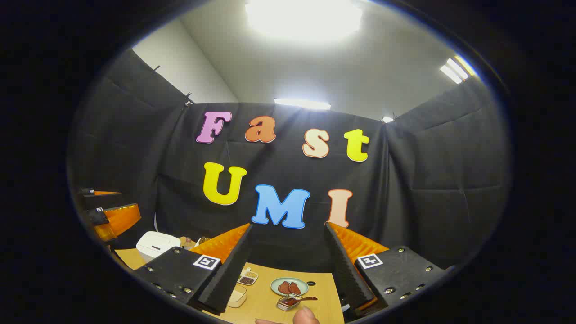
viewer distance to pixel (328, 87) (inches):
98.3
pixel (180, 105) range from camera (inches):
39.9
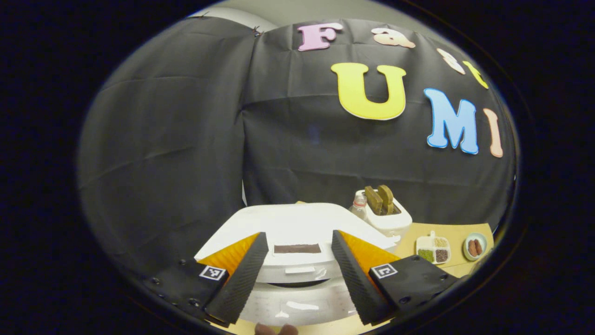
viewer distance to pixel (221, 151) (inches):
26.4
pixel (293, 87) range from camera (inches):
21.3
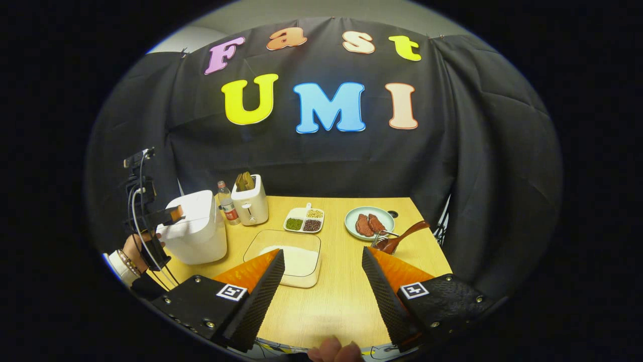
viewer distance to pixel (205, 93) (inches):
24.5
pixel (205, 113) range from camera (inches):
26.8
